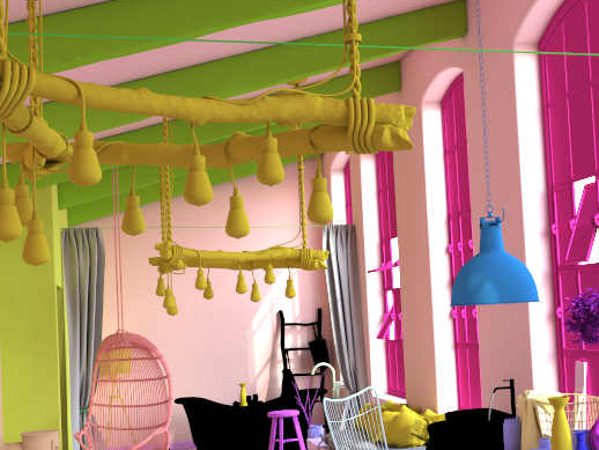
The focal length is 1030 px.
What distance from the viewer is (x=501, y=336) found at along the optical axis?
7.53m

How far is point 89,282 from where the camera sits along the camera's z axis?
38.5 feet

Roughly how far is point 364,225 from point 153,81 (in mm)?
4763

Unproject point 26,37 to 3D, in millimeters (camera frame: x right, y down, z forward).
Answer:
(-1399, -964, 5514)

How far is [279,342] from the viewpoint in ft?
45.6

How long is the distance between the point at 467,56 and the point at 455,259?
2028 mm

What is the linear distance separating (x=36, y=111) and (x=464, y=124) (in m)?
5.10

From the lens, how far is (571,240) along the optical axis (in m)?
6.66

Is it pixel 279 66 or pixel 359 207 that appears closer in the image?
pixel 279 66

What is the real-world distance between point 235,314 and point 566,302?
24.5ft

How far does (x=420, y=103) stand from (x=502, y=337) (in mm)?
2786

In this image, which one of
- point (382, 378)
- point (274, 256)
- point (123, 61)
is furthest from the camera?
point (382, 378)

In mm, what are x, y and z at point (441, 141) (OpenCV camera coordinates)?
(1311, -773, 9440)

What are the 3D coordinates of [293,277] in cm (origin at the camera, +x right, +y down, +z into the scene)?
(-8, 71, 1400)

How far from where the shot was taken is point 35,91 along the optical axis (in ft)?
10.9

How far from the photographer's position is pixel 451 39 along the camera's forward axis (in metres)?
8.20

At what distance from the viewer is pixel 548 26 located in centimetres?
700

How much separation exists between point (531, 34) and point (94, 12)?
10.2ft

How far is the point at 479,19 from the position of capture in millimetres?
7817

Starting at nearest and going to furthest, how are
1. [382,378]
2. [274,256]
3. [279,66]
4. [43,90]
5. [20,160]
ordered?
[43,90] < [20,160] < [279,66] < [274,256] < [382,378]

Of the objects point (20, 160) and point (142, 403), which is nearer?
point (20, 160)

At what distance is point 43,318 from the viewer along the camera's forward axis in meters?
10.3

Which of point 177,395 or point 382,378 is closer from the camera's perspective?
point 382,378
